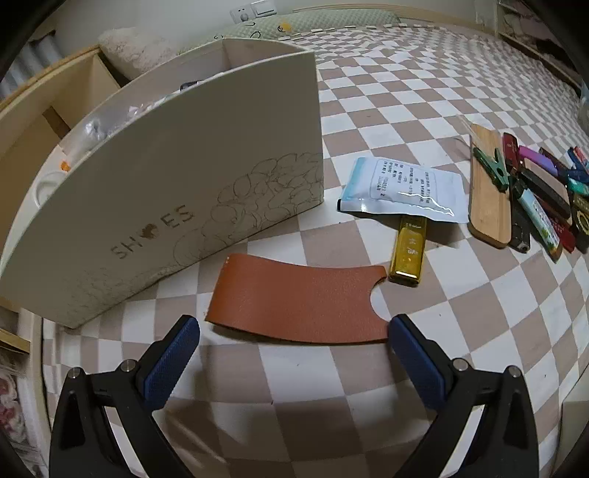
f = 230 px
Prompt: Please tell me the depth of the spot at (211, 426) as seen from the camera. Give it in cm.
Response: 9.9 centimetres

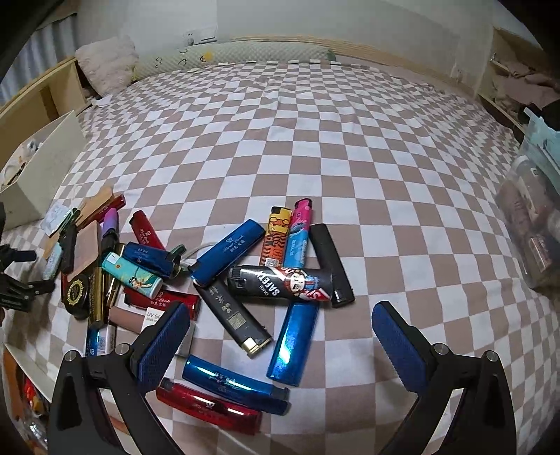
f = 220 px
Prompt: Please tell me the depth of the spot at (354, 230) as seen from the camera. Give it in cm.
Response: 21.1 centimetres

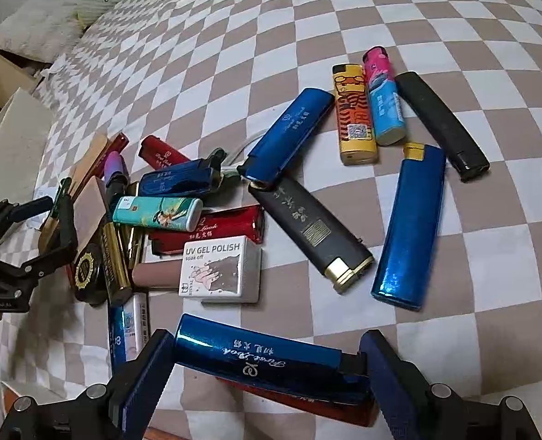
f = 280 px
Prompt: Please tell me the depth of the spot at (372, 236) as seen from the camera. Give it in cm.
Response: 13.3 centimetres

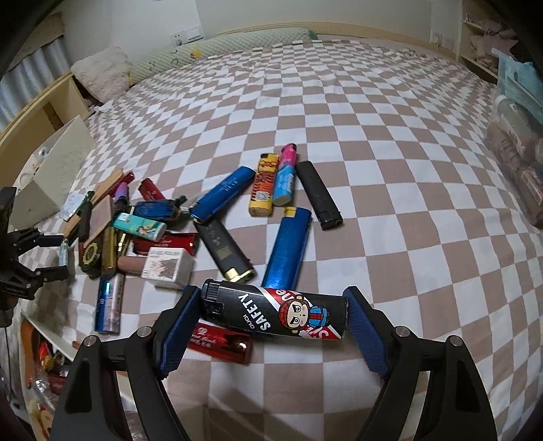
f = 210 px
Prompt: Please tell me the depth of the spot at (173, 78) as seen from the camera. Give it in cm.
Response: 57.4 centimetres

